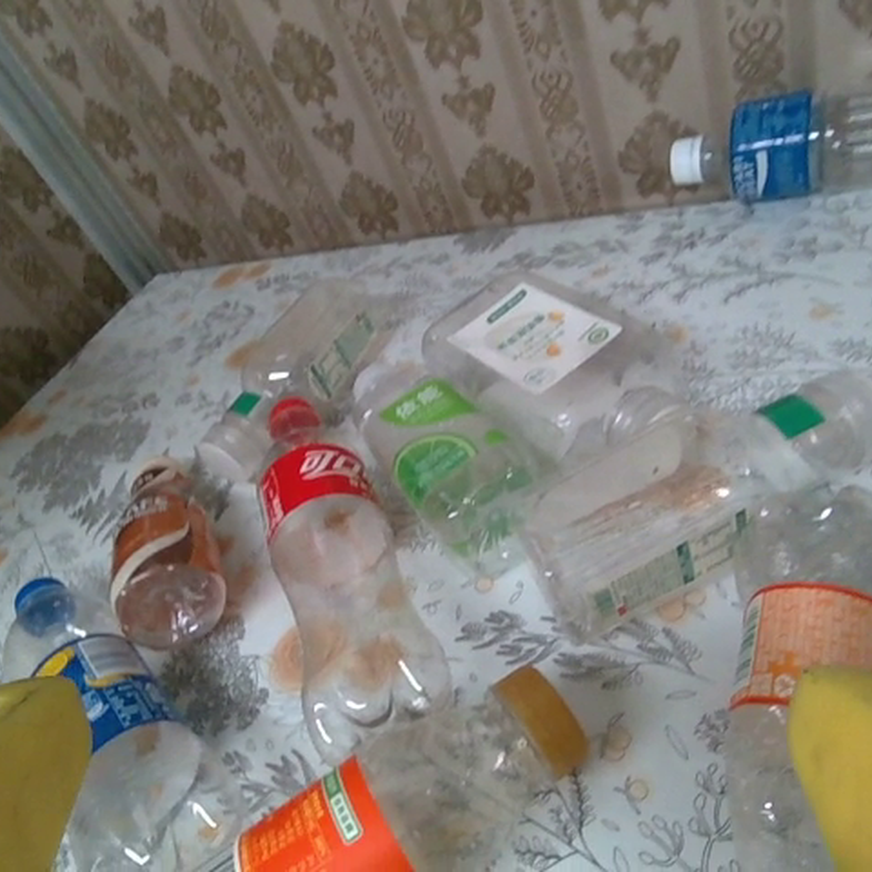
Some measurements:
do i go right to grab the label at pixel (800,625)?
Yes.
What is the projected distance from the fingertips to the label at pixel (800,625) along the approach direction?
Roughly 10.3 centimeters.
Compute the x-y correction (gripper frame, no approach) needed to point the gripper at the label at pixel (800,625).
11.5 centimeters right, 7.4 centimeters down.
